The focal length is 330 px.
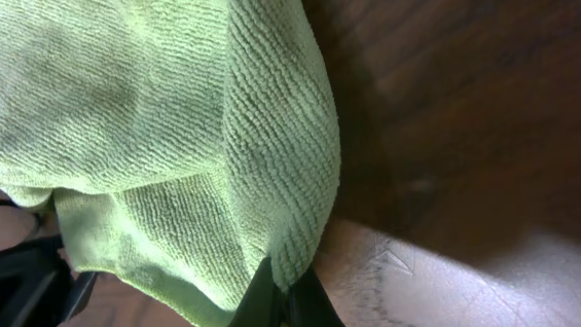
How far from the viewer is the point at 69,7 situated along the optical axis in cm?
14.5

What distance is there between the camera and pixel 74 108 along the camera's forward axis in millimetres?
136

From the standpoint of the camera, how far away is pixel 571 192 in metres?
0.071

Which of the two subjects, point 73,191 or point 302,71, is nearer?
point 302,71

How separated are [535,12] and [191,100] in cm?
9.6

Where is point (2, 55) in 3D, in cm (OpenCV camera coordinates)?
(-14.5, -5.5, 16.0)

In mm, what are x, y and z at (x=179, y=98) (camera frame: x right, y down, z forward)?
(-40, -23, 118)

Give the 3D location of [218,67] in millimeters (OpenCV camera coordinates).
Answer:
(-24, -32, 108)

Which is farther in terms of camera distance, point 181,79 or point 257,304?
point 181,79

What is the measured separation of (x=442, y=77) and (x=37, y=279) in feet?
0.720

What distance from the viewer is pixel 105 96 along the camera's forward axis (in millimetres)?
133

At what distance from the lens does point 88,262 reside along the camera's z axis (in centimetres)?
19.3

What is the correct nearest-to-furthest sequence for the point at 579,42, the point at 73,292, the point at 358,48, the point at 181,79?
the point at 579,42, the point at 358,48, the point at 181,79, the point at 73,292

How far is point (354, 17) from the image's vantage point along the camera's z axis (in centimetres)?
8.5

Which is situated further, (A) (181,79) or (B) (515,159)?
(A) (181,79)

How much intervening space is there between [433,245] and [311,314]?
0.152ft

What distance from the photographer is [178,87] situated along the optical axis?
0.118m

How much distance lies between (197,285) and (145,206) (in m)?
0.041

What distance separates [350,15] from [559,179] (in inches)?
2.35

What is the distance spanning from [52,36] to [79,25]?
0.019 metres

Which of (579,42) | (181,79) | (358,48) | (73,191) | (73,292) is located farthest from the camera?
(73,292)

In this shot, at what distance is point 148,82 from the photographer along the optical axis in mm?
125

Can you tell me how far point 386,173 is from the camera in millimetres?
94
